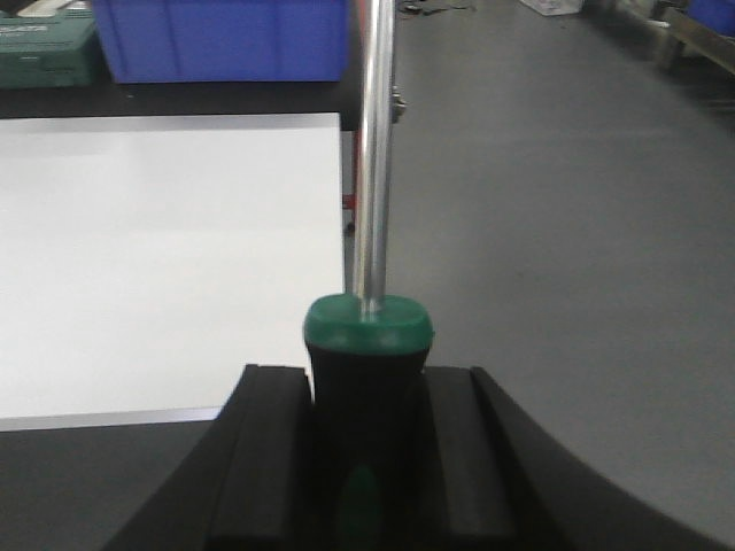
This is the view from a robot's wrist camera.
**What's the z-distance of pixel column 231, row 216 from the camera in inches?**
Roughly 33.0 in.

**please estimate depth for pixel column 341, row 286
In inches, please.**
Roughly 28.1 in.

**Can you tell how far pixel column 549, row 169 is from the camera in inches?**
Roughly 93.8 in.

**Now find how far pixel column 341, row 286 is from pixel column 231, row 216. In inches, please.**
Roughly 9.1 in.

**Depth-wise, pixel column 645, row 181 or pixel column 365, row 387: which comes first?**
Pixel column 365, row 387.

**how far away is pixel column 115, row 366 from the camera in this shot
In inches, please.**
Roughly 23.8 in.

